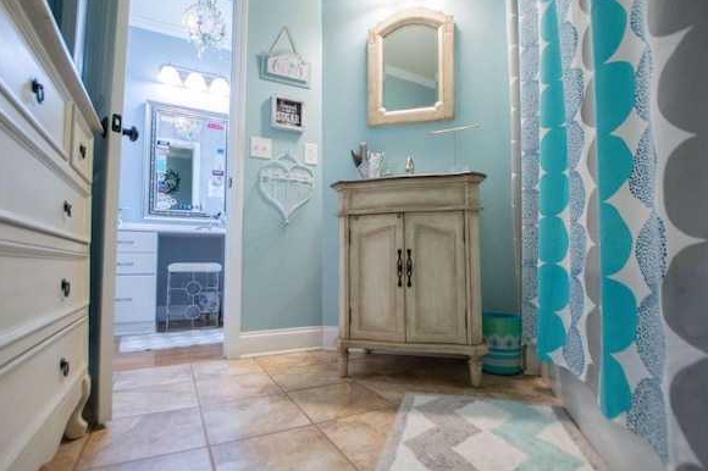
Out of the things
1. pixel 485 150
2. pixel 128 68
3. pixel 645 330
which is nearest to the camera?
pixel 645 330

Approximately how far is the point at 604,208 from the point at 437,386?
105 centimetres

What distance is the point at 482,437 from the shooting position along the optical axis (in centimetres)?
102

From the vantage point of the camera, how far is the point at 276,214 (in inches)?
83.1

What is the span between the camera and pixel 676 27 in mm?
530

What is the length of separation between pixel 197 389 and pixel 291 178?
1.23 metres

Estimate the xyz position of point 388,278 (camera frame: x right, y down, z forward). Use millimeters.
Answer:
(152, 193, 1589)

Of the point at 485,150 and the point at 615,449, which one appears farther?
the point at 485,150

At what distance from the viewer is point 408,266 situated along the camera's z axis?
1.57 meters

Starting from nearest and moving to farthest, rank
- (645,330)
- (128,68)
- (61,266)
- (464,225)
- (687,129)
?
(687,129)
(645,330)
(61,266)
(464,225)
(128,68)

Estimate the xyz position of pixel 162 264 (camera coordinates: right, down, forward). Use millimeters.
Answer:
(-1811, 273, 3355)

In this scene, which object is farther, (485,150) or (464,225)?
(485,150)

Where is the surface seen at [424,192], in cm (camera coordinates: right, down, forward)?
(30, -19, 158)

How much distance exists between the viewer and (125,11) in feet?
3.80

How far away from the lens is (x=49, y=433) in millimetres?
694

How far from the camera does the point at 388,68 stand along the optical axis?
2.14 metres

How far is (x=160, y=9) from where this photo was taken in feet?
10.7

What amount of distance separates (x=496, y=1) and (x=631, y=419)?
212cm

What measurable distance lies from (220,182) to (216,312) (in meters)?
1.28

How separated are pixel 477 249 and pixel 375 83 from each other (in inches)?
47.2

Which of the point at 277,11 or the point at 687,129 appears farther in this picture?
the point at 277,11

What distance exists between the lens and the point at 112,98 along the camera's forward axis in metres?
1.14

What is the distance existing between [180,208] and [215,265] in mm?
713
